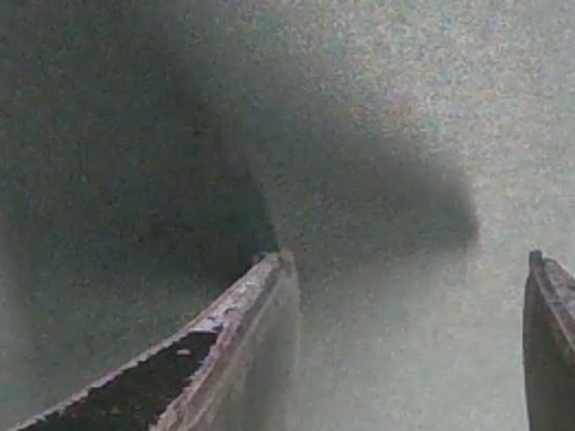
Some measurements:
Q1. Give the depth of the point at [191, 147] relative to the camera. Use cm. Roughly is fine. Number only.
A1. 14

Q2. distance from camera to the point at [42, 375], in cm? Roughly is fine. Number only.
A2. 15

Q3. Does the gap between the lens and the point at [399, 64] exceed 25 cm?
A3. no

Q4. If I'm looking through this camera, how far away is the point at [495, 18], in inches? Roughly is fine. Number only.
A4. 6

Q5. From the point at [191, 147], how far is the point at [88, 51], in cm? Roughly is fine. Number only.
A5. 2

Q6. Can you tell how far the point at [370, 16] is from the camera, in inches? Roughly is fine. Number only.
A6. 6

